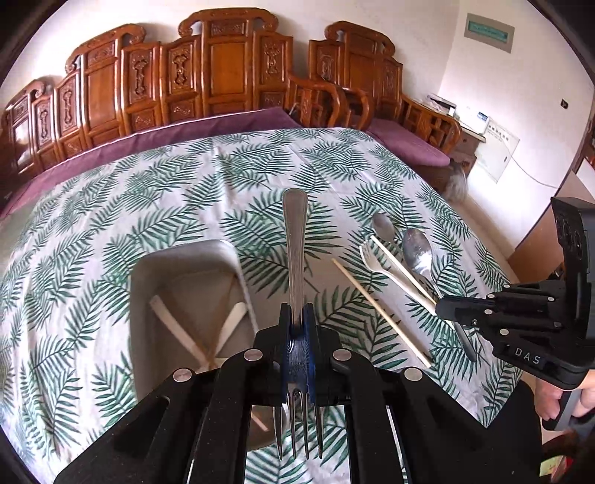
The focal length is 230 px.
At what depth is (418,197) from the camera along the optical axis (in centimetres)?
46.1

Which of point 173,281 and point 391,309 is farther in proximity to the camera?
point 391,309

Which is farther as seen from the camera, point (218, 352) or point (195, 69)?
point (195, 69)

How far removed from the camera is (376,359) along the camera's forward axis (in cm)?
22.8

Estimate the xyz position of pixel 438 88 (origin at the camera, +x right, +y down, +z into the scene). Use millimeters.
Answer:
(1219, -1421, 1303)

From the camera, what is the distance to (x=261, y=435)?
16.4 cm

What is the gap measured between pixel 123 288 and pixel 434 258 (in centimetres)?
48.1

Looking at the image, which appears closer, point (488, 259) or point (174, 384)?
point (174, 384)

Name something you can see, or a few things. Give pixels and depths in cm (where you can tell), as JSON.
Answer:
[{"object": "grey tray", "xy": [149, 268], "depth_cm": 22.0}, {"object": "spoon", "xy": [418, 250]}, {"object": "metal fork", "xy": [296, 238], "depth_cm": 15.1}]

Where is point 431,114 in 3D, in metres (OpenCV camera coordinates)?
(0.820, -0.847, 1.027)

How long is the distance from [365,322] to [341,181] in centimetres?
29.8

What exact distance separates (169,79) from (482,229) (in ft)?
7.398

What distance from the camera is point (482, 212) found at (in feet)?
4.386

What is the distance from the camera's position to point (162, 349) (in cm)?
20.3

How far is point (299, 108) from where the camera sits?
3.121 feet

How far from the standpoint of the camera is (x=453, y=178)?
1.367 m

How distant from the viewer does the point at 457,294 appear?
11.77 inches

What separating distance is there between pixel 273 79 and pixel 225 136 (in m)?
0.751
